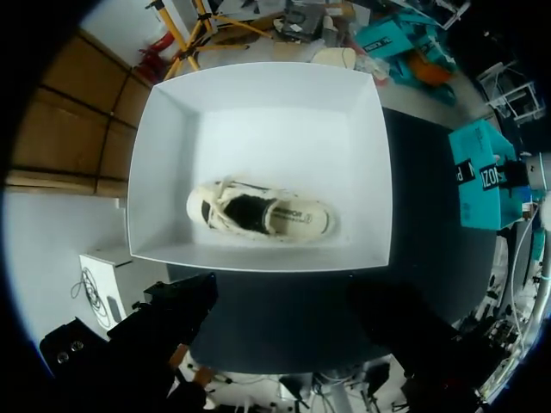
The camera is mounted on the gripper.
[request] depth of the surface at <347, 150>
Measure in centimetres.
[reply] roughly 34.3 cm
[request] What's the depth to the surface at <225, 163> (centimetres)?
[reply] roughly 34.3 cm
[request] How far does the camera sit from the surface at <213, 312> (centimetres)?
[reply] roughly 34.7 cm
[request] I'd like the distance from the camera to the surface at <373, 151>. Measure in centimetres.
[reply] roughly 24.4 cm
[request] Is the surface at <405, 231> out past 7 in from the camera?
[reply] yes
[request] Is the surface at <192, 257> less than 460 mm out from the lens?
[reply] yes
